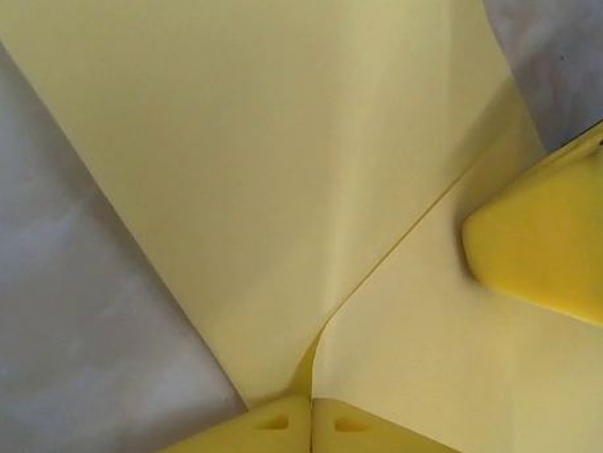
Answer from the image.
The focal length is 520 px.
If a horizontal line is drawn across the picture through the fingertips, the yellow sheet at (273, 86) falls above it.
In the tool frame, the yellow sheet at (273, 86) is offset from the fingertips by 1 cm to the left, 5 cm up and 3 cm forward.
